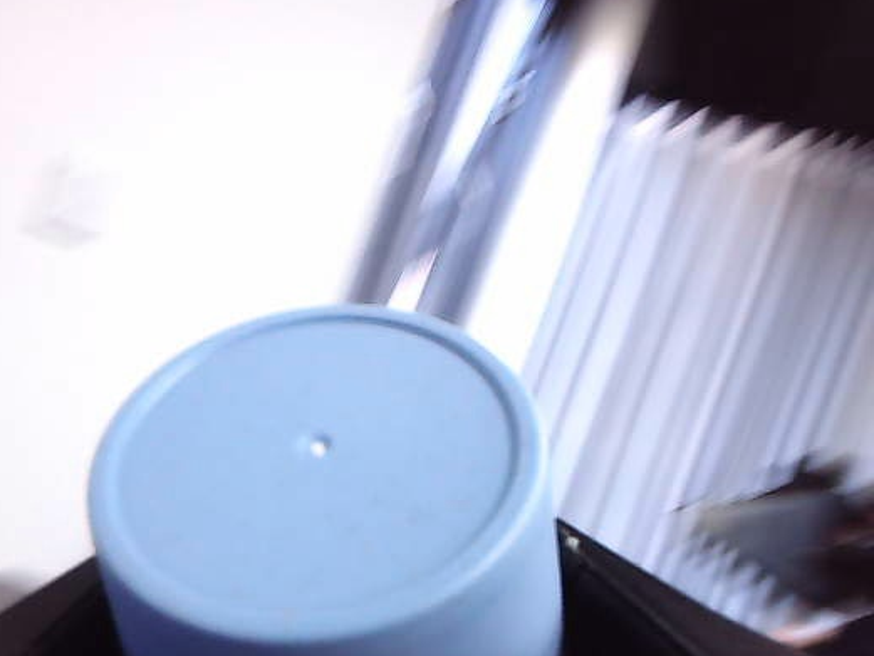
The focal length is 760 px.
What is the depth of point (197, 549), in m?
0.08
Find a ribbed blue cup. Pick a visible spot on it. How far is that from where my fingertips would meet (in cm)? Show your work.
Where the fingertips would meet: pixel (349, 547), depth ≈ 13.3 cm
Ribbed blue cup: pixel (321, 546), depth ≈ 8.3 cm
Forward = object depth - fingertip depth = 8.3 - 13.3 = -5.0 cm
Right of the fingertips ≈ -0.3 cm
Down from the fingertips ≈ -1.0 cm
Distance = √(forward² + right² + down²) = √((-5.0)² + (-0.3)² + (-1.0)²) = 5.1 cm
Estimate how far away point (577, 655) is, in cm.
11.5
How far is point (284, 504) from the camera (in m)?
0.09
